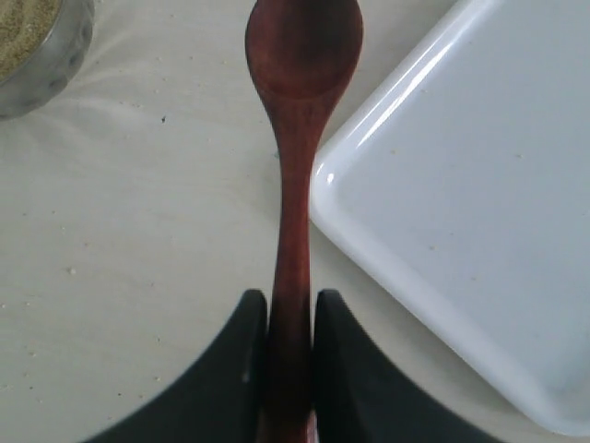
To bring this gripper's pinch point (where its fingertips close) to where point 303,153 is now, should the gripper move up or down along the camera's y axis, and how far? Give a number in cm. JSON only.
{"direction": "up", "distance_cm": 4.5}

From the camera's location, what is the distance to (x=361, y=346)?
0.291 feet

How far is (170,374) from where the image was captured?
25.5cm

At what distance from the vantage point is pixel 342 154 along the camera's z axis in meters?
0.27

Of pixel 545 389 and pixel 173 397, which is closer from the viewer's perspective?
pixel 173 397

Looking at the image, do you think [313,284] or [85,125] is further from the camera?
[85,125]

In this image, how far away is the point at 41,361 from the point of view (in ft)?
0.87

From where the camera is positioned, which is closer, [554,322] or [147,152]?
[554,322]

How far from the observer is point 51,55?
0.785 feet

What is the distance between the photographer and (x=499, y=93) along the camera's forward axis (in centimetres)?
26.9

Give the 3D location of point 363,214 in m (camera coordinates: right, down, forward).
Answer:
(0.041, 0.007, 0.262)

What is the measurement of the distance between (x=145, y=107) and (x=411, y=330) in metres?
0.21

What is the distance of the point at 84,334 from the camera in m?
0.27

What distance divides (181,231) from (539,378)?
210 millimetres

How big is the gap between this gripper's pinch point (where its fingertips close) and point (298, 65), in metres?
0.07

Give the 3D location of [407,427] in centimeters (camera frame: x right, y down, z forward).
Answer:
(1.6, 3.1, 6.3)

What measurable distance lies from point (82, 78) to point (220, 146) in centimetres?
10.6

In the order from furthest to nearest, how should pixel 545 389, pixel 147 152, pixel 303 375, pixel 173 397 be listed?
pixel 147 152 → pixel 545 389 → pixel 303 375 → pixel 173 397

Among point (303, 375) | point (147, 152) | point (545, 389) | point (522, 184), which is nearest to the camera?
point (303, 375)

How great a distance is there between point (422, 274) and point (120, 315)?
0.17 m

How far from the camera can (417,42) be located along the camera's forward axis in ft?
0.93

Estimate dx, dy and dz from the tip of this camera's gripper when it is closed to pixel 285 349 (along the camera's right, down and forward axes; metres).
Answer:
(-0.001, -0.001, -0.023)

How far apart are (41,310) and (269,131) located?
6.78 inches

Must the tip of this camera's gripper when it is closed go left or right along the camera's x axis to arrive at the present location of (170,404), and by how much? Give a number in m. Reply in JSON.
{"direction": "left", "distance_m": 0.018}

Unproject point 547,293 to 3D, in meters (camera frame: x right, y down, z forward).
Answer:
(0.134, 0.049, 0.243)

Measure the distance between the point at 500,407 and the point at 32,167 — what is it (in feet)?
1.00

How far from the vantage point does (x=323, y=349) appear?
0.09 metres
